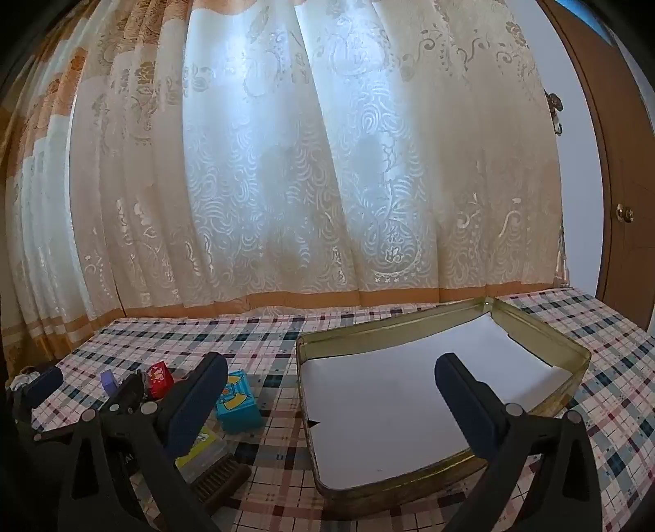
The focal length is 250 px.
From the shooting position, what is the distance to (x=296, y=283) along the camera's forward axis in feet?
1.492

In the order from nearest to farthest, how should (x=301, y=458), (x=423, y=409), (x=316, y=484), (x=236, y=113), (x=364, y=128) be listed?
(x=316, y=484) → (x=301, y=458) → (x=423, y=409) → (x=364, y=128) → (x=236, y=113)

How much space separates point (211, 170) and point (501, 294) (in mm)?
597

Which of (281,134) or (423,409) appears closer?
(423,409)

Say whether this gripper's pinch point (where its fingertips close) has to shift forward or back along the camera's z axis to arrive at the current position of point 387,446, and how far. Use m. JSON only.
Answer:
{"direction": "forward", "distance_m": 0.043}

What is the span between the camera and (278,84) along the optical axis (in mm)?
319

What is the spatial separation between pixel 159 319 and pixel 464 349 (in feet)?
1.948

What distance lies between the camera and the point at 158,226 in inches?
16.69

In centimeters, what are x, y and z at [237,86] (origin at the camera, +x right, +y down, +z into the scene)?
(-18.0, -37.9, 35.2)

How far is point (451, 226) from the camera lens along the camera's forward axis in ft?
1.299

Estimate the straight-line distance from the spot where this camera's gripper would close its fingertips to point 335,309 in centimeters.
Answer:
32.2

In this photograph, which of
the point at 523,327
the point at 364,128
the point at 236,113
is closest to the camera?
the point at 523,327

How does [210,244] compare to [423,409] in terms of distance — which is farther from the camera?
[210,244]

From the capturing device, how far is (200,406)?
0.073 m

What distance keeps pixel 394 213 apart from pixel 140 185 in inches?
19.95

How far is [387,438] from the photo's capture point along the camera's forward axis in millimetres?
181

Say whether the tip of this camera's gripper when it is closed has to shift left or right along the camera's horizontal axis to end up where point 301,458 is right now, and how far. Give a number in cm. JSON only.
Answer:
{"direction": "left", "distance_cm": 2.5}

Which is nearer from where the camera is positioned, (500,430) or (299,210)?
(500,430)

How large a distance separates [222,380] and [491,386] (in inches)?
10.28

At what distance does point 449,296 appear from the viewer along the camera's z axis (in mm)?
439

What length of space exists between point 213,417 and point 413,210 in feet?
1.311

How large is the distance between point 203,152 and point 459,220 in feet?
1.528

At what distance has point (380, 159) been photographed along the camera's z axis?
14.10 inches

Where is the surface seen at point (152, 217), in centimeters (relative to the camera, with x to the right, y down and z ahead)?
(-37.2, -13.6, 41.6)

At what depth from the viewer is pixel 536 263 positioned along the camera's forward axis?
0.393 metres

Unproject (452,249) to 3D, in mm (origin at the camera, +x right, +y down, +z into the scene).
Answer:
(218, -59, 410)

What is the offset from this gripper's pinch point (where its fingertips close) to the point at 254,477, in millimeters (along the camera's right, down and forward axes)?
(-63, 124, 25)
